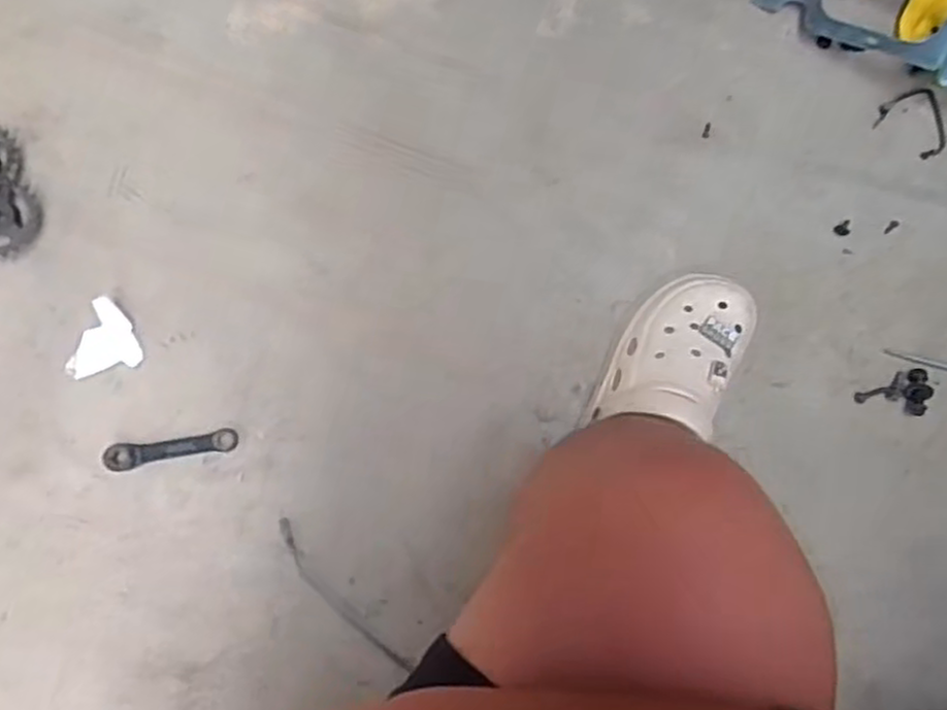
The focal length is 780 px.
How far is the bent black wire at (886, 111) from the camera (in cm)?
82.1
